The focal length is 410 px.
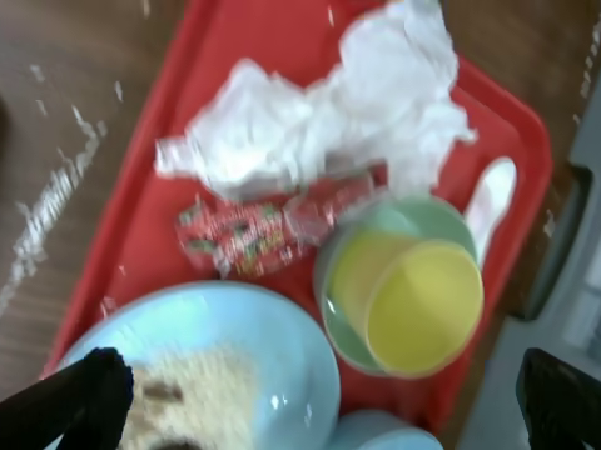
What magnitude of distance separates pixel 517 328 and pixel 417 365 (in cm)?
19.2

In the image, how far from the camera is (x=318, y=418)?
0.292 metres

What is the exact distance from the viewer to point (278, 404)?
28.8 cm

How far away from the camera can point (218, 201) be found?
0.253 m

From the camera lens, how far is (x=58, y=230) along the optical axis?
23.0cm

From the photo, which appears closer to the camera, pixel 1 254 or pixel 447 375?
pixel 1 254

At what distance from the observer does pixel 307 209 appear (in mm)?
253

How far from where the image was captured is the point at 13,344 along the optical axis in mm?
234

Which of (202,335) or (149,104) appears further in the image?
(202,335)

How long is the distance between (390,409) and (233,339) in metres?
0.159

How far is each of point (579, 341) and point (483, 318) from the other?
0.239 feet

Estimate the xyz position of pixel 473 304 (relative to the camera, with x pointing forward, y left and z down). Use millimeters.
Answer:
(225, -99, 45)

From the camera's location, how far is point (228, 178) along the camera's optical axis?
0.740 ft

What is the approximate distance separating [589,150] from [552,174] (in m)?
0.033

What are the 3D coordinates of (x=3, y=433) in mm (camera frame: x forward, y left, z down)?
(63, 44, 31)

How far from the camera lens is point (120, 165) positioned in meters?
0.233

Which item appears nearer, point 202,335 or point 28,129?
point 28,129

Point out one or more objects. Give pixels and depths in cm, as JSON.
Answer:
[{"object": "light blue plate", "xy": [288, 356], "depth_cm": 28.1}, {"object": "white spoon", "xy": [490, 201], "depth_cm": 31.3}, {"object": "yellow-green cup", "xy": [418, 290], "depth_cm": 21.0}, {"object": "red-and-white wrapper", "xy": [263, 231], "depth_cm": 25.6}]
